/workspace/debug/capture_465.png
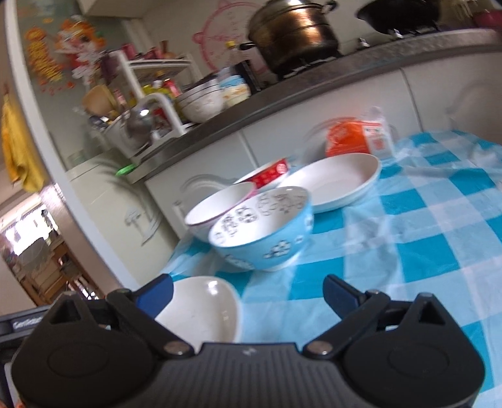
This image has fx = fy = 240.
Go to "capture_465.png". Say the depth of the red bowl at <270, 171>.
roughly 39.4 cm
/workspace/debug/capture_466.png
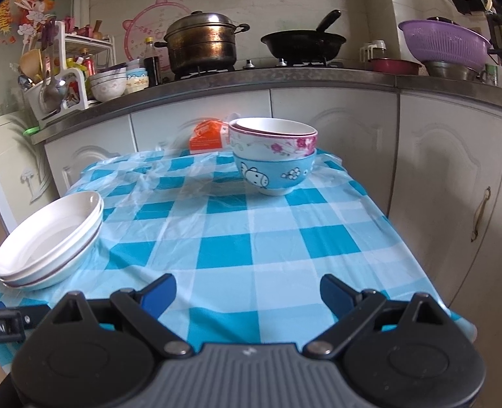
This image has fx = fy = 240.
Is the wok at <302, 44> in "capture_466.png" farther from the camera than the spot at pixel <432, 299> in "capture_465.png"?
yep
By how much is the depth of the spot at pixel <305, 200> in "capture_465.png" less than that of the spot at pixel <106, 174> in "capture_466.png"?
23.4 cm
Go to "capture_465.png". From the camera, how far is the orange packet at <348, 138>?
roughly 38.2 cm
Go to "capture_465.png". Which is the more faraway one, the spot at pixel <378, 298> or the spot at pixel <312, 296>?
the spot at pixel <312, 296>
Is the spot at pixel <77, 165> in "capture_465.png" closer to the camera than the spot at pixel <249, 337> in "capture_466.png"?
nope
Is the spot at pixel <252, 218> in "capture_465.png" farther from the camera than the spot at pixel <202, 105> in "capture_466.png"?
nope
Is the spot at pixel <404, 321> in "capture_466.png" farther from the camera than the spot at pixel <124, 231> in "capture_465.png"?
nope
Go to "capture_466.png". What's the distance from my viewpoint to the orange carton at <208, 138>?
roughly 52.9 cm
